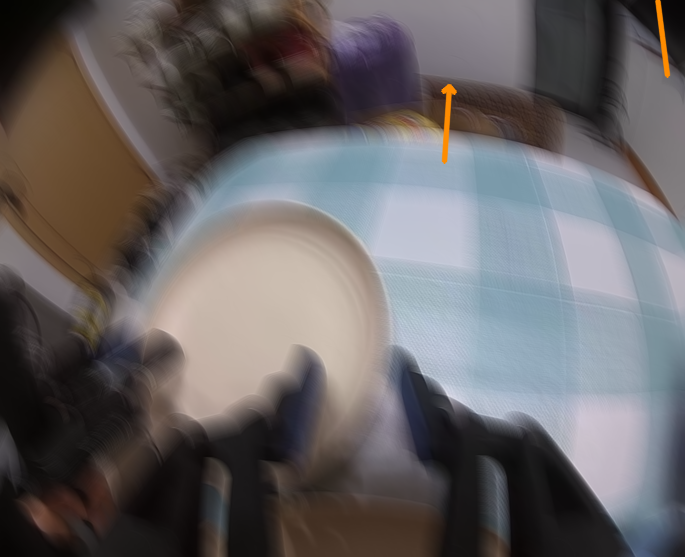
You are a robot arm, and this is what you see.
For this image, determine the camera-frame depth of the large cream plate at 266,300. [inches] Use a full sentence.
The distance from the camera to the large cream plate at 266,300 is 6.9 inches.

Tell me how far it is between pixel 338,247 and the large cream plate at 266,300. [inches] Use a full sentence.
The segment joining pixel 338,247 and the large cream plate at 266,300 has a length of 2.5 inches.

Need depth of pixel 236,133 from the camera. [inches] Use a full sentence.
In this image, the depth of pixel 236,133 is roughly 31.4 inches.

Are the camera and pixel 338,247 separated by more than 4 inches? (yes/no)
Yes

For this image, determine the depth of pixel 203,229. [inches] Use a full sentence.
Judging by eye, pixel 203,229 is 9.6 inches from the camera.

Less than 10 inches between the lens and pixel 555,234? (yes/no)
Yes

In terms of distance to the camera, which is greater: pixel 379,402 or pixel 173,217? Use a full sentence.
Given pixel 379,402 and pixel 173,217, the farther one from the lens is pixel 173,217.

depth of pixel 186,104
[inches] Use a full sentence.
Pixel 186,104 sits 24.1 inches from the camera.

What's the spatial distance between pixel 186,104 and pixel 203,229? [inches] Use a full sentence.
The vector from pixel 186,104 to pixel 203,229 has a length of 33.6 inches.

